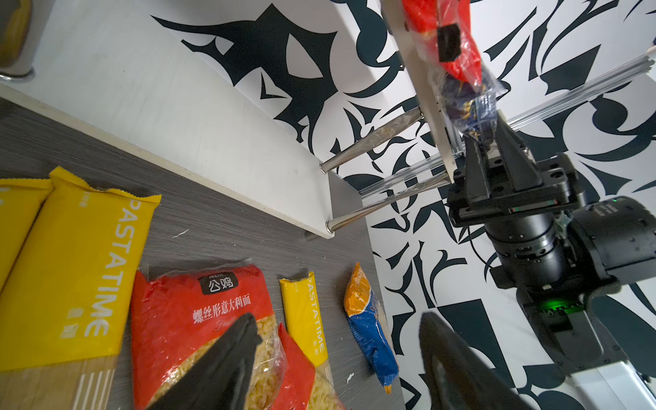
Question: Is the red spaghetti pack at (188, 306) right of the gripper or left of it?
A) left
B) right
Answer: A

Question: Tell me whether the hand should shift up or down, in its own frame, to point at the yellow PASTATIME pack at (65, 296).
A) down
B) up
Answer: A

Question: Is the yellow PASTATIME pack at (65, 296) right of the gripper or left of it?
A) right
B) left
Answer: B

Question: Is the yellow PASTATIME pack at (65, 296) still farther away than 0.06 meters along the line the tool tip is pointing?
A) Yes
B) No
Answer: A

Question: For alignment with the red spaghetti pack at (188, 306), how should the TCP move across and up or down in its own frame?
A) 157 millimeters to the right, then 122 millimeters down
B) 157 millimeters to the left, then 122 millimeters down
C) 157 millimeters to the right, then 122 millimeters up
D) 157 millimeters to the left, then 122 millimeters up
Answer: B

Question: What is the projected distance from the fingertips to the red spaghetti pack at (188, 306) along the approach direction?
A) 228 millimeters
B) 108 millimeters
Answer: B

